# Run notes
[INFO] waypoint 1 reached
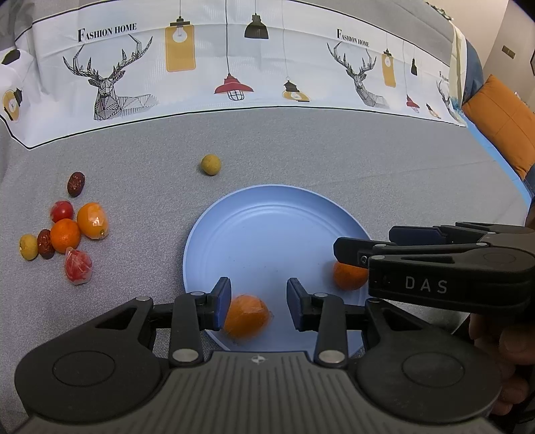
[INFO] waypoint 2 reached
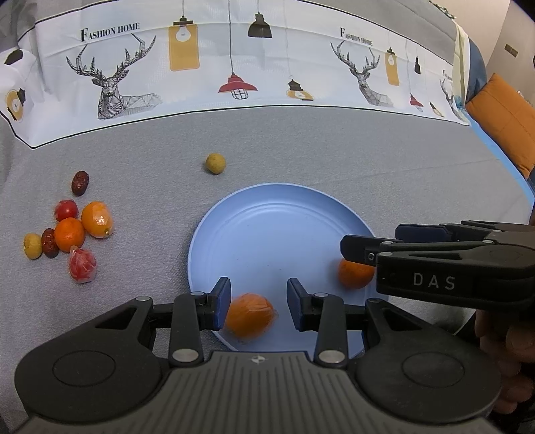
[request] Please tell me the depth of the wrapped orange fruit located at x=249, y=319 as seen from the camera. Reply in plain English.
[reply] The depth of the wrapped orange fruit located at x=249, y=319 is 0.179 m.
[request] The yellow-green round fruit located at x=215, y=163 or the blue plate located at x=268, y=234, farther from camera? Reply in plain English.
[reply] Checking the yellow-green round fruit located at x=215, y=163 against the blue plate located at x=268, y=234, the farther from the camera turns out to be the yellow-green round fruit.
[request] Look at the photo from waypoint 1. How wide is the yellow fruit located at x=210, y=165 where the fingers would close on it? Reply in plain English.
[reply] To fit around the yellow fruit located at x=210, y=165, the fingers should spread 0.027 m.
